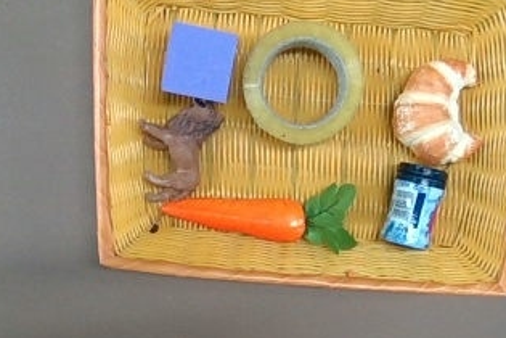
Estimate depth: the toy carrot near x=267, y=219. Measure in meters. Roughly 0.611 m.
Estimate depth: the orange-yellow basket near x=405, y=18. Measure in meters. Roughly 0.595 m.
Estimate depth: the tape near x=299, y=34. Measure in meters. Roughly 0.565 m.
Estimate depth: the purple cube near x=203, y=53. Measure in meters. Roughly 0.554 m.
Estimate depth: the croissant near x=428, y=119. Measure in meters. Roughly 0.579 m.
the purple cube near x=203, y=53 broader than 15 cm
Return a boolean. False
